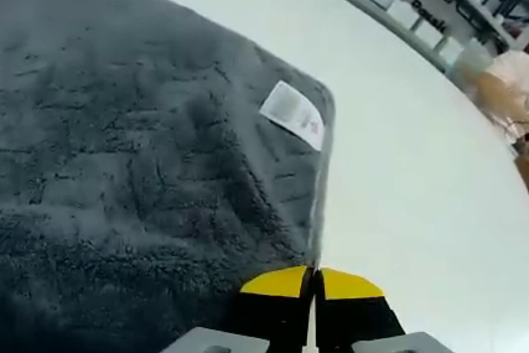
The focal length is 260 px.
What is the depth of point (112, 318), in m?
0.06
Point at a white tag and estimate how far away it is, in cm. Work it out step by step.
Pixel: (285, 105)
Edge pixels: (269, 96), (324, 131)
Size in pixels = sqrt((324 - 269)^2 + (131 - 96)^2) = 65 px
Actual size ≈ 4.9 cm
Depth = focal length * actual size / size in pixels = 260 * 4.9 / 65 = 19.6 cm
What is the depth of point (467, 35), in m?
2.09
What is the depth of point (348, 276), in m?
0.10
